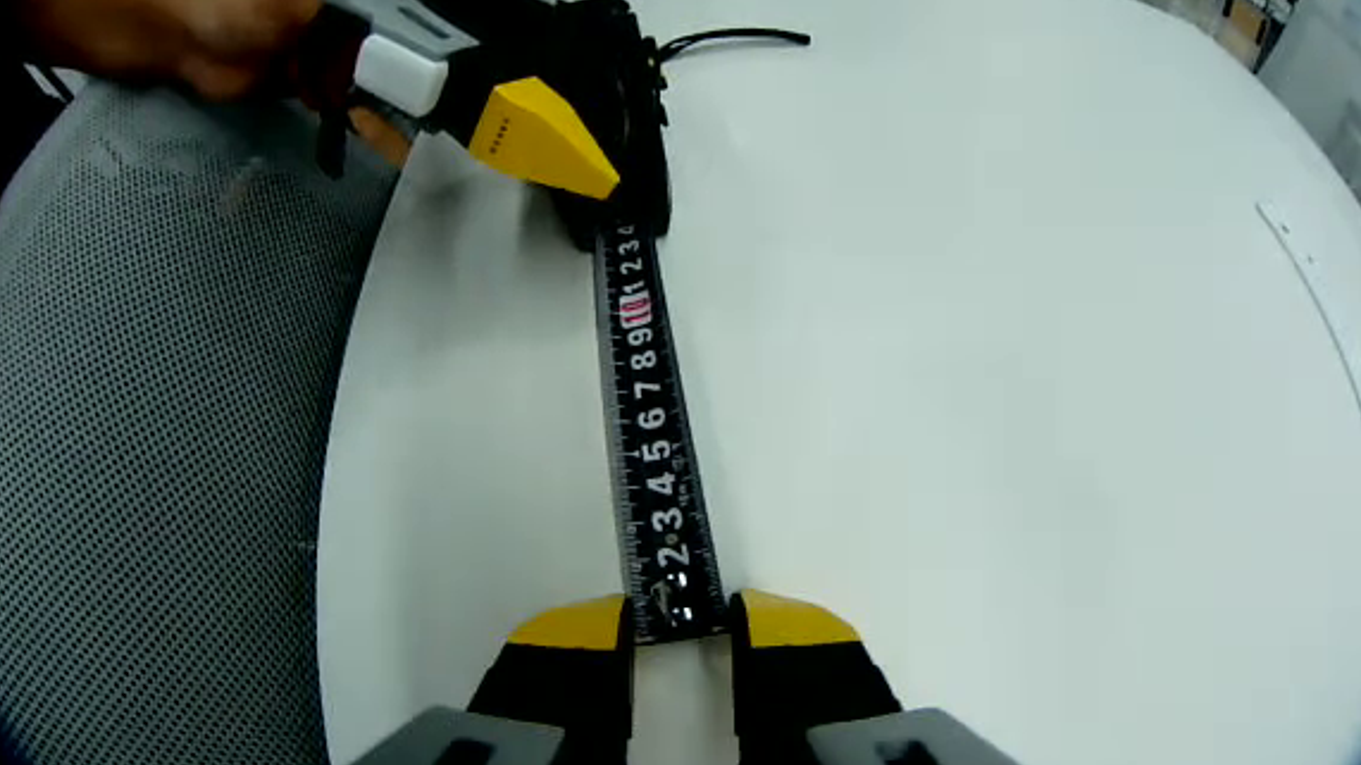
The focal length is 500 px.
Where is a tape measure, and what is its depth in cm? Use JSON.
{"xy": [675, 592], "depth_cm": 11.6}
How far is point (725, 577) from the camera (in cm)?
13.1
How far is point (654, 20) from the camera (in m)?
0.325
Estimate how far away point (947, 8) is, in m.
0.307
